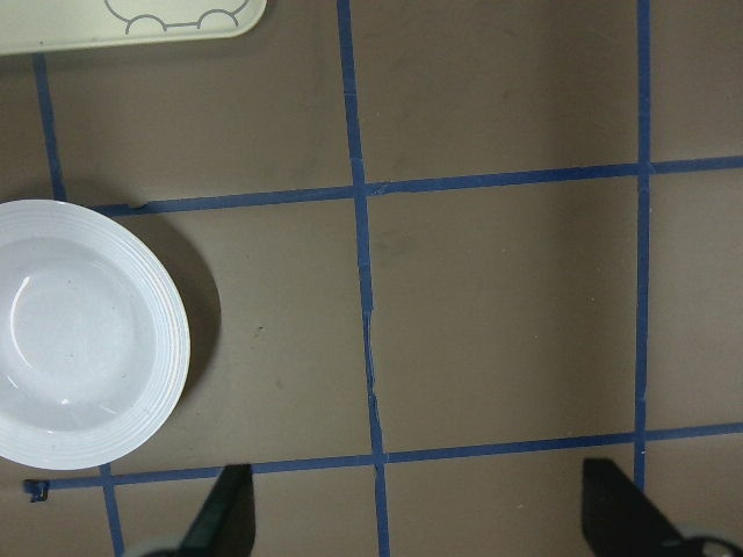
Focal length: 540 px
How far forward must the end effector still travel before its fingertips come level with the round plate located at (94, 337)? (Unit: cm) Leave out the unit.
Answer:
29.8
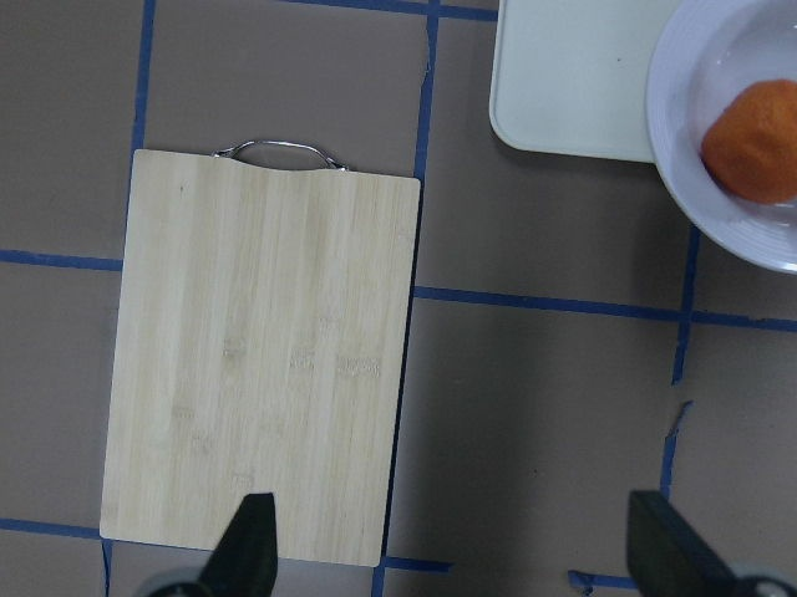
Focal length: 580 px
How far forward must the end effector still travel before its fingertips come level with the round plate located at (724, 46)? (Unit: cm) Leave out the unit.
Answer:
27.2
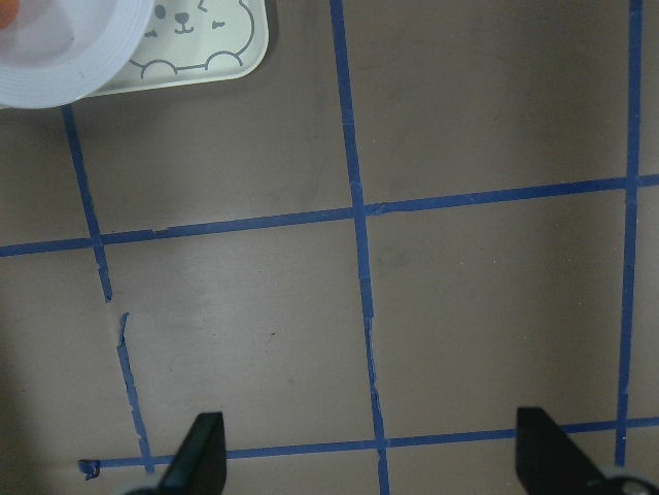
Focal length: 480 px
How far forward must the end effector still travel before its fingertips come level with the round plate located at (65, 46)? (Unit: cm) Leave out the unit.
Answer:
25.7
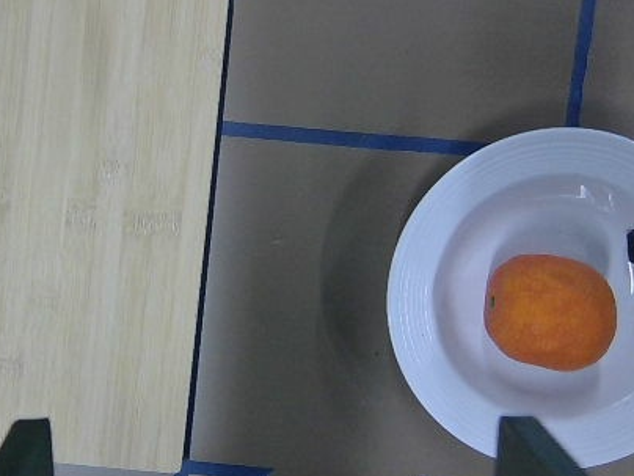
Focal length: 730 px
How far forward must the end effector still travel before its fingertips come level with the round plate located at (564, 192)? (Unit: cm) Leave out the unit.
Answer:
31.9
